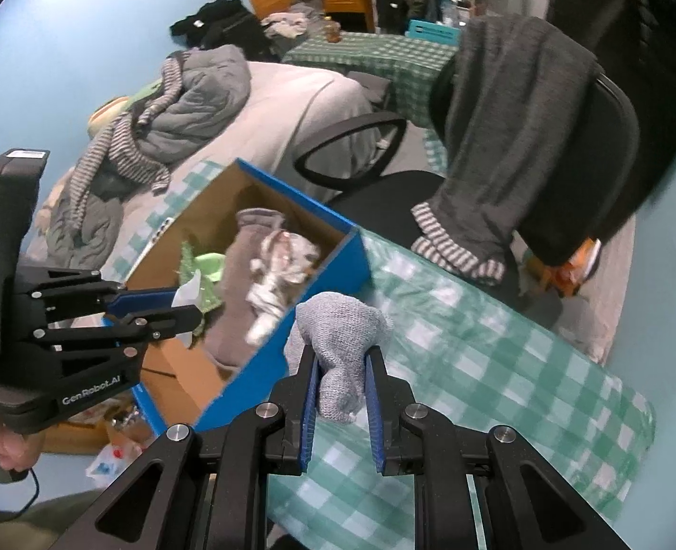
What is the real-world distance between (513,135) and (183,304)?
21.77 inches

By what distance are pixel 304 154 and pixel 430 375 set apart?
52.0 centimetres

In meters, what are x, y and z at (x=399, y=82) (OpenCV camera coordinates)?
(0.319, -1.006, 1.272)

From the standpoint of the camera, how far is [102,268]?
2.969 feet

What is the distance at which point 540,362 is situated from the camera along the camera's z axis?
284mm

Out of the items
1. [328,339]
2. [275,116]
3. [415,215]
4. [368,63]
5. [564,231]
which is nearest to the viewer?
[328,339]

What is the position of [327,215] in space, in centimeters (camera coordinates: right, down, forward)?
(-1.2, -6.3, 30.4)

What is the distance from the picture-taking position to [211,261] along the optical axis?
38.4 cm

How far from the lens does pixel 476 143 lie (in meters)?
0.499

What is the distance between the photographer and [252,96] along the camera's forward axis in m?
1.121

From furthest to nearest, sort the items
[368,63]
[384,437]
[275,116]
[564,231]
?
[368,63]
[275,116]
[564,231]
[384,437]

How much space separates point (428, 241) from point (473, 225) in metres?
0.108

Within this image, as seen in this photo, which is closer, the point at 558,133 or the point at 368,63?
the point at 558,133

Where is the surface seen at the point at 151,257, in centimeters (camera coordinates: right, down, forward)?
(-25.9, -2.6, 34.7)

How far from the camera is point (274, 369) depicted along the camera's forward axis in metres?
0.308

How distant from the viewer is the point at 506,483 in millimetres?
44

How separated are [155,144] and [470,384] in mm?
1266

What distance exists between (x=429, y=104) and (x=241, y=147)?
26.96 inches

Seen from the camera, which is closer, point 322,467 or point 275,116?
point 322,467

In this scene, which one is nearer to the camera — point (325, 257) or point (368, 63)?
point (325, 257)

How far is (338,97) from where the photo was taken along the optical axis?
1.042 metres

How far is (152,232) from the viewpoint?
1.683ft

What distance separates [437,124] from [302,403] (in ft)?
2.210
